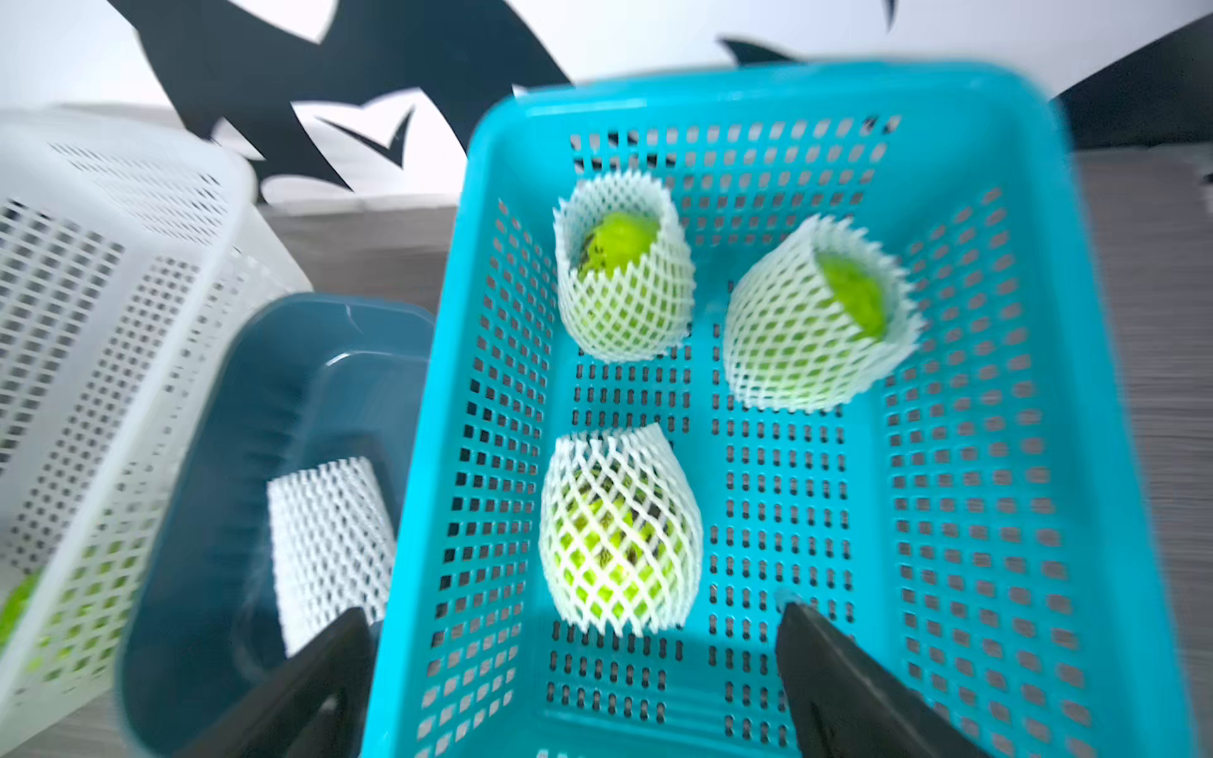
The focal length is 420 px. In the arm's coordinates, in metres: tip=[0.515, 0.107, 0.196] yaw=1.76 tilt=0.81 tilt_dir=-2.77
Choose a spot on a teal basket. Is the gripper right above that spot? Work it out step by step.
Teal basket: pixel (985, 460)
Going straight down, the gripper lands at: (628, 582)
Offset right in the image ≈ 0.156 m
Offset up in the image ≈ 0.048 m
Image right, in the arm's axes = (cos(yaw), sin(yaw)) = (cos(1.76), sin(1.76)) = (-0.188, 0.982)
Image up, in the arm's axes = (-sin(yaw), cos(yaw)) = (-0.982, -0.188)
Move = offset right * image right + offset up * image up = 0.156 * (-0.188, 0.982) + 0.048 * (-0.982, -0.188) = (-0.076, 0.144) m
Target = tip + move = (0.515, 0.107) + (-0.076, 0.144) = (0.439, 0.251) m
Length of the move = sqrt((-0.076)^2 + 0.144^2) = 0.163 m
Lined up (within 0.02 m)? 0.163 >= 0.02, so no
